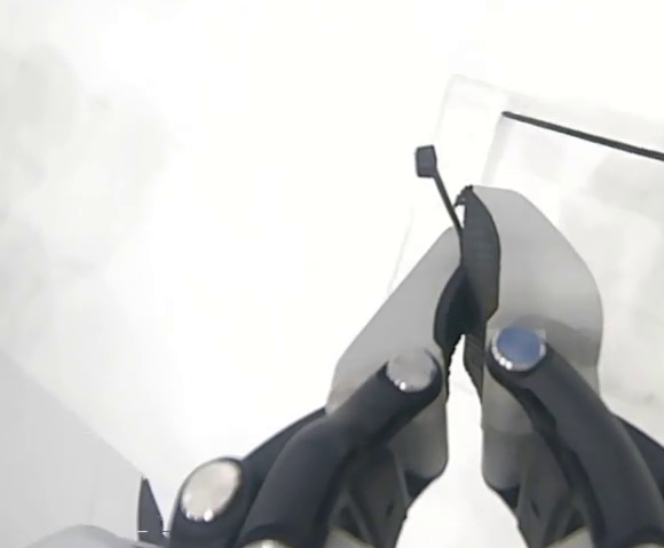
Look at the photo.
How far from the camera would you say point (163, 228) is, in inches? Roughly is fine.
I'd say 13in.
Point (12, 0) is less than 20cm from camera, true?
No
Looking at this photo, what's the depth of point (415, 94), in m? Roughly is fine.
Point (415, 94) sits about 0.20m away.
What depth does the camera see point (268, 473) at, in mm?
About 83mm.
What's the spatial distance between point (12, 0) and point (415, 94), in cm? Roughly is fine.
28cm or so.
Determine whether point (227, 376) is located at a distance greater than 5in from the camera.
Yes
